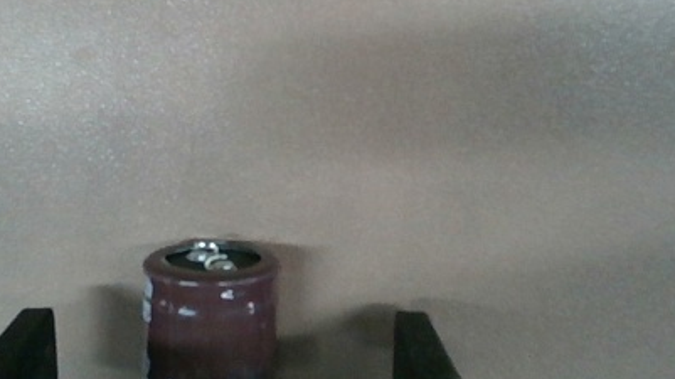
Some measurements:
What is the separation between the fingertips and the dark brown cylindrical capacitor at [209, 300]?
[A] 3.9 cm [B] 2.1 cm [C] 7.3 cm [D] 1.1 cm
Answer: A
